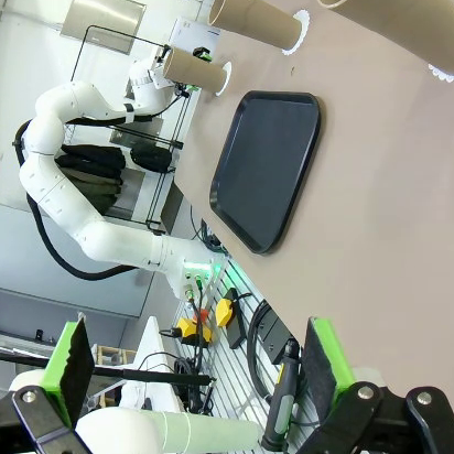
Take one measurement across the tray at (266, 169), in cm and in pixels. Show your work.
Real size ≈ 26.5 cm
Opposite edges: (239, 238), (288, 92)
Size in pixels = √((288 − 239)² + (238 − 92)²) = 154 px
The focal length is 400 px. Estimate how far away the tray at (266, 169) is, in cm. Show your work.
Depth = focal length × real size / size in pixels = 400 × 26.5 / 154 = 68.8 cm
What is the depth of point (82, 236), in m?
1.033
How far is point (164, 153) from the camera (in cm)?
406.4
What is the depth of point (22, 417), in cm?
8.6
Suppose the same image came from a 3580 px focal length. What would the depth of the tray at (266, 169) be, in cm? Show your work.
Depth = focal length × real size / size in pixels = 3580 × 26.5 / 154 = 616.0 cm
